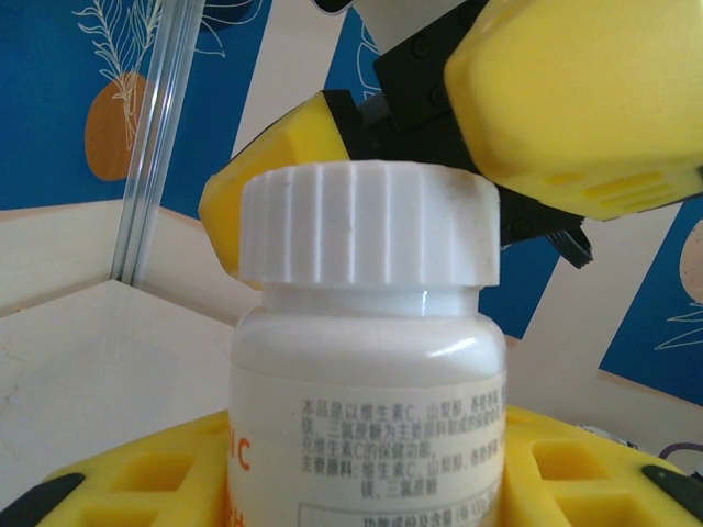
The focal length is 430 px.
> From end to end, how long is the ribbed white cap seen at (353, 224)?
about 37 mm
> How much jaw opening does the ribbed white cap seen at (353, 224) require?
about 15 mm
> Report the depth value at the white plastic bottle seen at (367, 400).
about 49 mm
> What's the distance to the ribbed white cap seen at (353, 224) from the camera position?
about 51 mm
